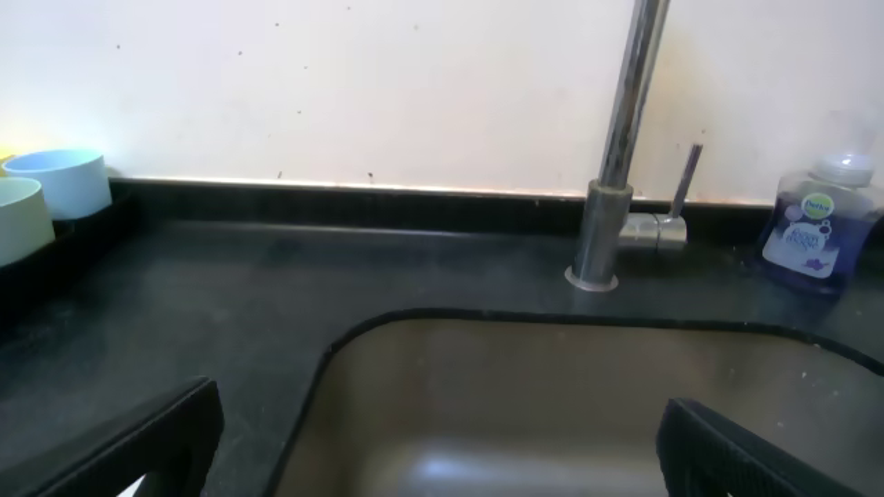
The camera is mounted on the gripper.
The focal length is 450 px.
How far are you from the faucet? Measure from the fingertips. (in inches)
=> Around 12.7 in, I'd say.
Determine how far the end effector tips are from the white cup at <25, 222>. (in inches)
=> 16.7 in from the fingertips.
